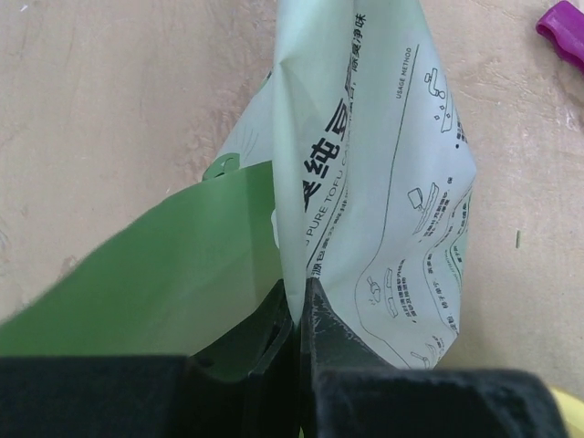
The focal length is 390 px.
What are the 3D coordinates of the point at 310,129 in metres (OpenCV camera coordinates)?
(0.006, -0.026, 0.112)

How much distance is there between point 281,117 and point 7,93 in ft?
1.16

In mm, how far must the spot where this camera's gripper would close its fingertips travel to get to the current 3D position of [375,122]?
71

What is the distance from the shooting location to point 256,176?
0.436ft

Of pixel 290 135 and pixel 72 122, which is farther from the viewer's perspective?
pixel 72 122

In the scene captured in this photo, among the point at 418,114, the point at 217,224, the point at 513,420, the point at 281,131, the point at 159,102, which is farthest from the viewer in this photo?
the point at 159,102

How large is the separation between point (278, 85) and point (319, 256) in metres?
0.07

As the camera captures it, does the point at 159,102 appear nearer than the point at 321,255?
No

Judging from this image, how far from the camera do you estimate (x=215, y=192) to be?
0.13 meters

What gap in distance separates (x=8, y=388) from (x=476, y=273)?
0.28 metres

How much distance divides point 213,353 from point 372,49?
12.3 centimetres

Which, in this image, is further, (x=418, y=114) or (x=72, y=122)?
(x=72, y=122)

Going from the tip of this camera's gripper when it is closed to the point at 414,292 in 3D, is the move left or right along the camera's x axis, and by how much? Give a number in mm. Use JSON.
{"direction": "right", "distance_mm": 57}

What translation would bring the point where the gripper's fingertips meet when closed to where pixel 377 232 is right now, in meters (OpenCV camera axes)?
(0.032, -0.021, 0.015)

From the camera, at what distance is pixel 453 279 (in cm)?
20.4

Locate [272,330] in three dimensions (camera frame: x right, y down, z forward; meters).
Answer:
(-0.004, 0.026, 0.092)

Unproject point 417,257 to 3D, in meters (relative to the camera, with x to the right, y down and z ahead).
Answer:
(0.062, 0.019, 0.190)

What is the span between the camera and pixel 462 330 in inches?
10.58

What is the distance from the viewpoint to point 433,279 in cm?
19.8

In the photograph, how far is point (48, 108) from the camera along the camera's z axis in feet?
1.12

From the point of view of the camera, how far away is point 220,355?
78 mm

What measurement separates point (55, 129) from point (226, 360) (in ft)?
1.11

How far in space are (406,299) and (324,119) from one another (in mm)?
109

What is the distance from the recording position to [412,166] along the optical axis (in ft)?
0.53

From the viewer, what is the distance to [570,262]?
0.26 meters

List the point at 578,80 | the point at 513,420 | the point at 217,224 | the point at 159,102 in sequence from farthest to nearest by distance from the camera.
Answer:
the point at 159,102 → the point at 578,80 → the point at 217,224 → the point at 513,420

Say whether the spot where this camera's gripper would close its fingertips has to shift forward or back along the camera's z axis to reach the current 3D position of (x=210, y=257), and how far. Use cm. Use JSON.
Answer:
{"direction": "back", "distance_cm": 1.9}
